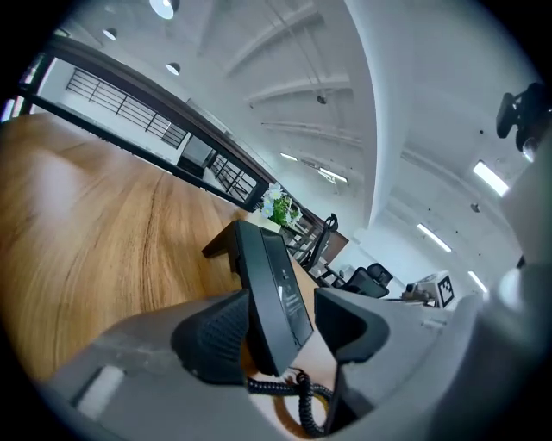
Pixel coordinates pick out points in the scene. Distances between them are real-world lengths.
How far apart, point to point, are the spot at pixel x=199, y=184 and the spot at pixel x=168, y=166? 0.16 m.
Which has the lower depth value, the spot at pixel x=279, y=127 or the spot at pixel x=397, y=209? The spot at pixel x=397, y=209.
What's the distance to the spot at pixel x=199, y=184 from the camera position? 0.53 m.
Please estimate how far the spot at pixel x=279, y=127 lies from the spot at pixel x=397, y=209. 5.19 m.
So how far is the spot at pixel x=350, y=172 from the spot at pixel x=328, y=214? 1.91 m.
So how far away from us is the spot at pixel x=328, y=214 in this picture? 5.25 m.
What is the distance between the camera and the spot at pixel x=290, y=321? 0.15 m.
